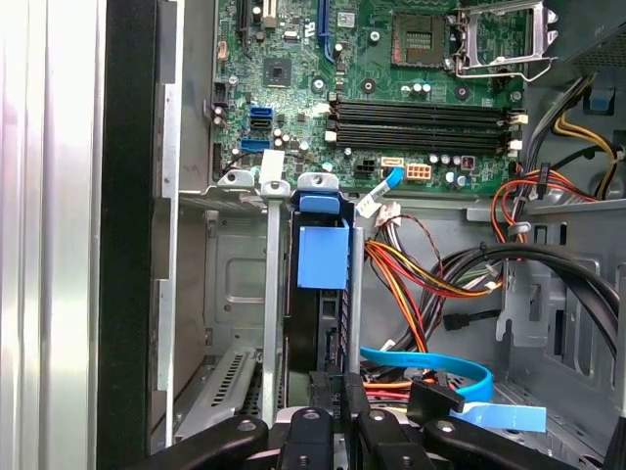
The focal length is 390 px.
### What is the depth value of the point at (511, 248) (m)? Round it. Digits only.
0.26

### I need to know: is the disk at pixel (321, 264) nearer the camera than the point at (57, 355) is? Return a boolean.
True

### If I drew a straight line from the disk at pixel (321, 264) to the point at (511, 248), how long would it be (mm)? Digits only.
163

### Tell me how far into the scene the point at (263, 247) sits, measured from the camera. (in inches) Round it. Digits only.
13

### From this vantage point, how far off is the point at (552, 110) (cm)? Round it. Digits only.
30

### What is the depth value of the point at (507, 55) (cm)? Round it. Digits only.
31

